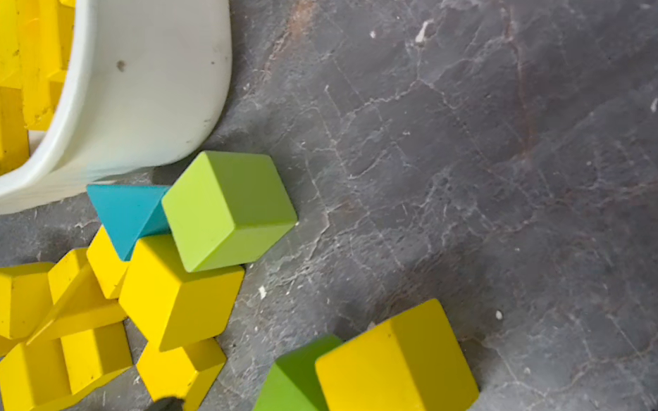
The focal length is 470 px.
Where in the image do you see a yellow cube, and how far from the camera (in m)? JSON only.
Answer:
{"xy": [396, 381], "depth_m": 0.126}

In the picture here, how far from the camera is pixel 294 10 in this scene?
185 millimetres

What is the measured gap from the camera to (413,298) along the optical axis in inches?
6.17

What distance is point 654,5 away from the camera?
0.349 feet

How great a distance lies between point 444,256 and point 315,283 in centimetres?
5.5

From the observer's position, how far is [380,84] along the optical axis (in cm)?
16.2

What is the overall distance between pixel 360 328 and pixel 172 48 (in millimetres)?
110

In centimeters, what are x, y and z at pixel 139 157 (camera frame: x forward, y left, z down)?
(19.2, 6.8, -1.8)

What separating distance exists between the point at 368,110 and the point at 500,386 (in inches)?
3.68

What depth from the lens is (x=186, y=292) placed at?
18.8 cm

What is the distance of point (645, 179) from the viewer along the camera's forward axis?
0.110 metres

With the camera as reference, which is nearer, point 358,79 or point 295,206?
point 358,79

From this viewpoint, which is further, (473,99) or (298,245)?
(298,245)

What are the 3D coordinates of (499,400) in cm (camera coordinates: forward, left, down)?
(13.9, -5.2, 5.4)

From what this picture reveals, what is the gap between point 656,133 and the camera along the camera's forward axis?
0.354 feet

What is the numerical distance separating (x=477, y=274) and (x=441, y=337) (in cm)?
2.0

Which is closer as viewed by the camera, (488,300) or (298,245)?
(488,300)

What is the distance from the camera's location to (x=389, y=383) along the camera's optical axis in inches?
5.01
